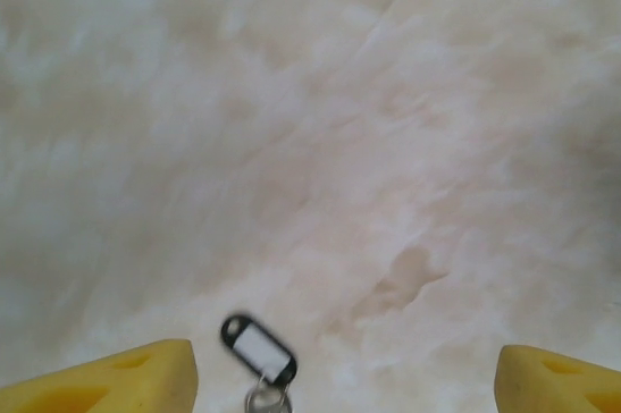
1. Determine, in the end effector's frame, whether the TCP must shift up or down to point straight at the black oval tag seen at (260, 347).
down
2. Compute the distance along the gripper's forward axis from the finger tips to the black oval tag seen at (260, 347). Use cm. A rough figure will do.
around 12 centimetres
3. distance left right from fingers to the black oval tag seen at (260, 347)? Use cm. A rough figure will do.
5 centimetres to the left
